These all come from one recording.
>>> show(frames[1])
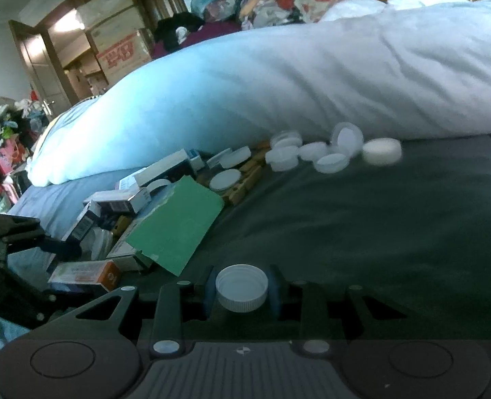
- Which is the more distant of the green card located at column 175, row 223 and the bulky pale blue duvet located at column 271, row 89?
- the bulky pale blue duvet
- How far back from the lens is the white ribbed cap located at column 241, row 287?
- 12.4 centimeters
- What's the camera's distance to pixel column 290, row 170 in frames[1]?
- 27.5 centimeters
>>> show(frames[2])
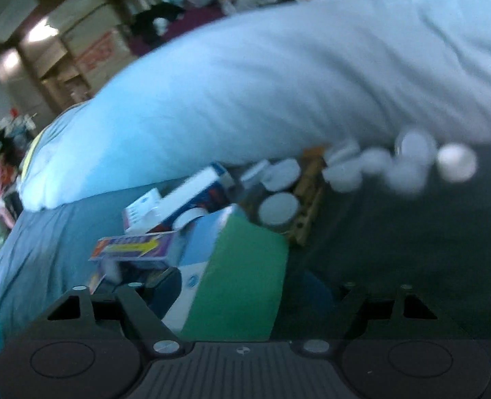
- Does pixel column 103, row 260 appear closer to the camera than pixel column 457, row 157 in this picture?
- no
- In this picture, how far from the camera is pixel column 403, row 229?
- 15.8 centimeters
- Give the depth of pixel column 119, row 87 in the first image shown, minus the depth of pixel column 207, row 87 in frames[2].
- 19.0 centimeters
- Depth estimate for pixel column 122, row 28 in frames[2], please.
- 125.7 centimeters
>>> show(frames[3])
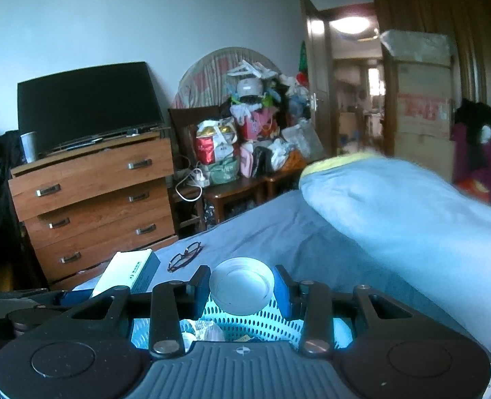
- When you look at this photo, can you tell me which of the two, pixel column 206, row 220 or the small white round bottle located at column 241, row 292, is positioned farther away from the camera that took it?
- pixel column 206, row 220
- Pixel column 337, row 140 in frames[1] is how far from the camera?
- 27.0 centimeters
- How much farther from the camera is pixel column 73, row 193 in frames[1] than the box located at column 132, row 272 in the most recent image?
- 27.8 centimeters
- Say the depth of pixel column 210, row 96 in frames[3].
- 183.8 centimeters
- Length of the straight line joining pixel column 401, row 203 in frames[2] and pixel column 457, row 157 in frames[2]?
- 7.2 centimeters
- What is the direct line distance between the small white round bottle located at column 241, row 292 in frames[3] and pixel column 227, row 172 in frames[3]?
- 158.7 centimeters
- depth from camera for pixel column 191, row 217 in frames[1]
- 23.1 centimeters
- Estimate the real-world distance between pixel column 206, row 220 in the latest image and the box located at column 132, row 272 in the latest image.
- 135.5 centimeters
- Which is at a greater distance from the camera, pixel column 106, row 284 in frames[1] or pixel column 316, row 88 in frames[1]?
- pixel column 316, row 88 in frames[1]
